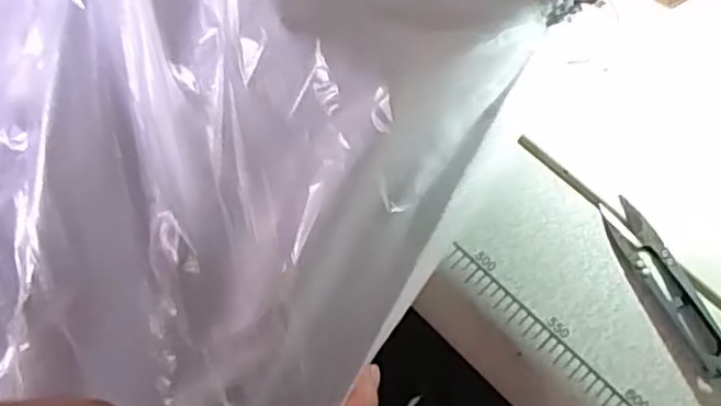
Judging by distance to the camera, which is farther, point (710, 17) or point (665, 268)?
point (710, 17)

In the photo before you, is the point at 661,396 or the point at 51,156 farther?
the point at 51,156

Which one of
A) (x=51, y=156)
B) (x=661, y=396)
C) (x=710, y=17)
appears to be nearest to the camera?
(x=661, y=396)

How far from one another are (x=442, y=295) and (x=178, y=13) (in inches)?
8.54

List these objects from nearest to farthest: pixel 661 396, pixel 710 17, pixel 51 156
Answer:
pixel 661 396, pixel 51 156, pixel 710 17

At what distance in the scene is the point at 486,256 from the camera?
37.5cm

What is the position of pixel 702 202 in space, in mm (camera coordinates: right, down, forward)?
(206, -1, 405)

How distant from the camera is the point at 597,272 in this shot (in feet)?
1.207

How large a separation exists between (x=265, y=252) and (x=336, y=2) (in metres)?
0.143

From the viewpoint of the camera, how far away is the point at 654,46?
429 millimetres

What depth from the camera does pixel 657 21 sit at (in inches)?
16.97

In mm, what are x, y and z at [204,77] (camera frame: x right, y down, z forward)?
(-87, -71, 381)

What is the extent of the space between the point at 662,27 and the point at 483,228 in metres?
0.187

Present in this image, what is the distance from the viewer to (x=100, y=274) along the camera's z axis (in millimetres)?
396

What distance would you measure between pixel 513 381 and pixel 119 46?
0.971 ft

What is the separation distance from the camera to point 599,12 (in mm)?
428

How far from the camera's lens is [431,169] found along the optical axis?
38.0 centimetres

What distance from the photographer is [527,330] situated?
359 mm

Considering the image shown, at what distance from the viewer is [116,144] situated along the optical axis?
39.4 cm

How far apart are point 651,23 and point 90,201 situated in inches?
14.33

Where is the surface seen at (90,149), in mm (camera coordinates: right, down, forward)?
(-156, -31, 394)

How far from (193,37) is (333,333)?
183 mm
